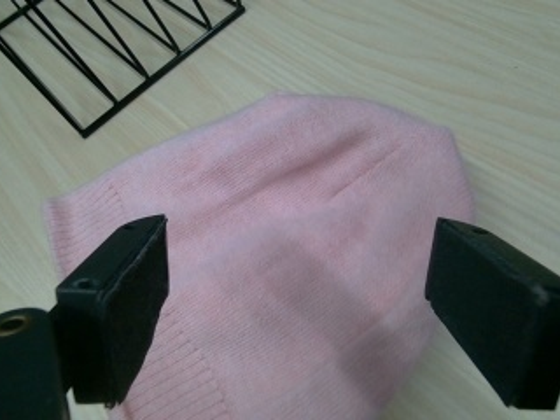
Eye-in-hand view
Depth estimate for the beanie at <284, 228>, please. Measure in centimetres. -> 18.5
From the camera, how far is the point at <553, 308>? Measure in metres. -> 0.065
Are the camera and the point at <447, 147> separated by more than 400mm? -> No.
